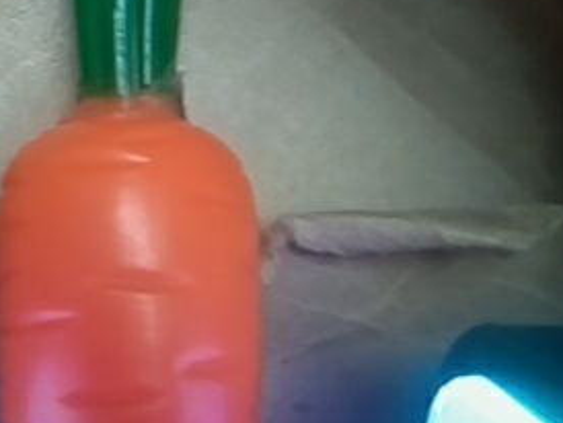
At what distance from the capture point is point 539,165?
11.0 centimetres

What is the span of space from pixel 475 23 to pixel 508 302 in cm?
4.1

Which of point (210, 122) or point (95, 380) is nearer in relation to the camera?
point (95, 380)

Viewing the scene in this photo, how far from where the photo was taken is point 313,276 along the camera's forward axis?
0.318 feet

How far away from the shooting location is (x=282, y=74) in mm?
99

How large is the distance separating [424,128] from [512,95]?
0.56 inches

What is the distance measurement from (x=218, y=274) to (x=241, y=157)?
0.091ft

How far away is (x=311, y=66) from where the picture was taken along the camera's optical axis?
0.328 ft

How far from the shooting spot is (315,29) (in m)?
0.100

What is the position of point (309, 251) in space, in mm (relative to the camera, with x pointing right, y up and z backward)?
(4, -6, -97)

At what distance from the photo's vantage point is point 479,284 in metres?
0.104

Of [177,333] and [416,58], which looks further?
[416,58]

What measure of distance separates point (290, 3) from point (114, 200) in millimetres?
47

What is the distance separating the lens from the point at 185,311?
0.226 ft

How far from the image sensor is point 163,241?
0.223 ft

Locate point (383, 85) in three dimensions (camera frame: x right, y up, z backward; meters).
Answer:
(0.015, 0.019, -0.104)

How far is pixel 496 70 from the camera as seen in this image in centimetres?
10.7

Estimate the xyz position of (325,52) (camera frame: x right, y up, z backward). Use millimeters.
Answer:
(7, 23, -101)

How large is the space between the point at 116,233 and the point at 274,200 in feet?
0.113

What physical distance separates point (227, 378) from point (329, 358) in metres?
0.028
